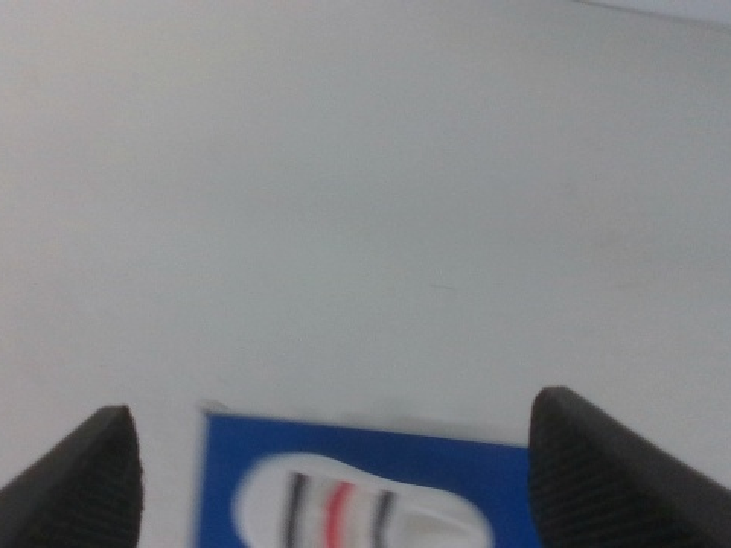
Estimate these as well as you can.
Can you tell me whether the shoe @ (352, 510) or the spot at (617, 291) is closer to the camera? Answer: The shoe @ (352, 510)
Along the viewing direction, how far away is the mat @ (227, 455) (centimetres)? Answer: ~37.8 centimetres
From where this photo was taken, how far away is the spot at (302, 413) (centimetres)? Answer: ~39.4 centimetres
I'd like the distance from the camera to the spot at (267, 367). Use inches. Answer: ~15.6 inches
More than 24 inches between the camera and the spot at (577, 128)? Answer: No
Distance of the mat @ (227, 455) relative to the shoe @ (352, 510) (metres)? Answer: ~0.075 metres
